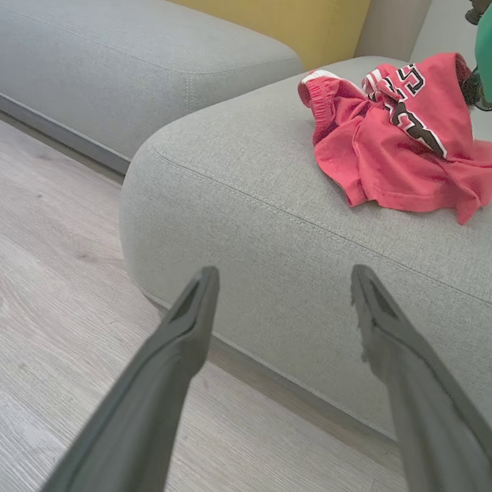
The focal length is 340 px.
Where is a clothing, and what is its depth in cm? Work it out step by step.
Position in the image: (398, 143)
Edges: (315, 157), (473, 136)
Apparent size = √((473 - 315)² + (157 - 136)²) = 159 px
True size ≈ 16.5 cm
Depth = focal length × true size / apparent size = 340 × 16.5 / 159 = 35.3 cm
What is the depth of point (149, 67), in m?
0.67
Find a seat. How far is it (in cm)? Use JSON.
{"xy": [268, 199], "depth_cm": 35.9}
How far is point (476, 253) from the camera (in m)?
0.34
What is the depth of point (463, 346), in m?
0.32
